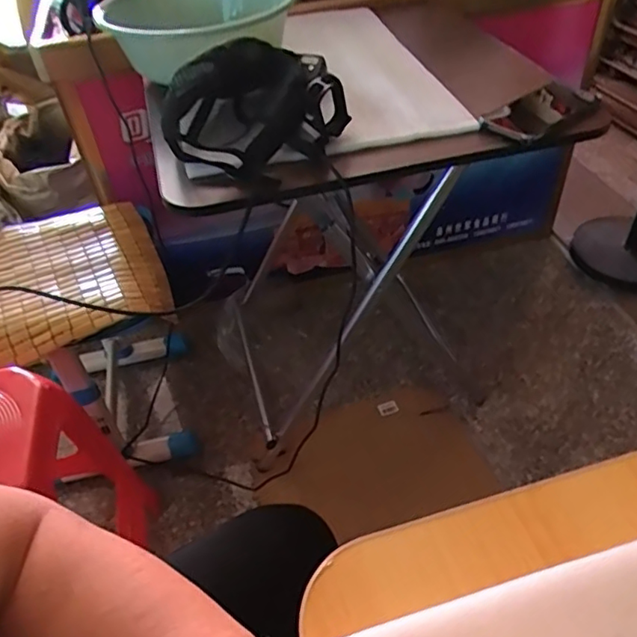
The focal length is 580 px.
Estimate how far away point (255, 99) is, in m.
0.685
